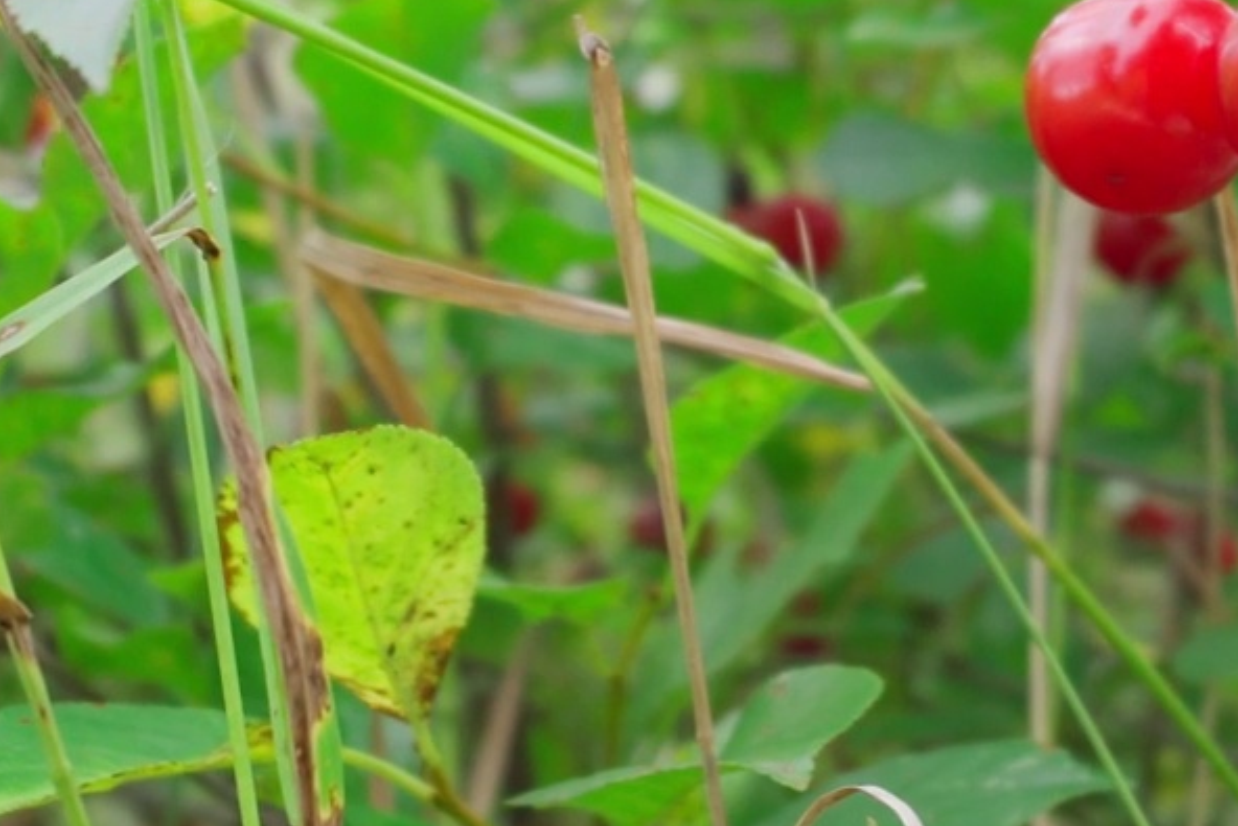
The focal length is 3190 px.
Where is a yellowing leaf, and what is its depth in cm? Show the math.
Location: (377, 555)
Endpoints: (348, 433), (417, 718)
Apparent span = √((417 − 348)² + (718 − 433)²) = 293 px
True span ≈ 2.0 cm
Distance from the camera = focal length × true span ÷ apparent span = 3190 × 2.0 ÷ 293 = 21.8 cm
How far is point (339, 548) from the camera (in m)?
0.22
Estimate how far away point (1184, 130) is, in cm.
20.9
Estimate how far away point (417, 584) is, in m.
0.23
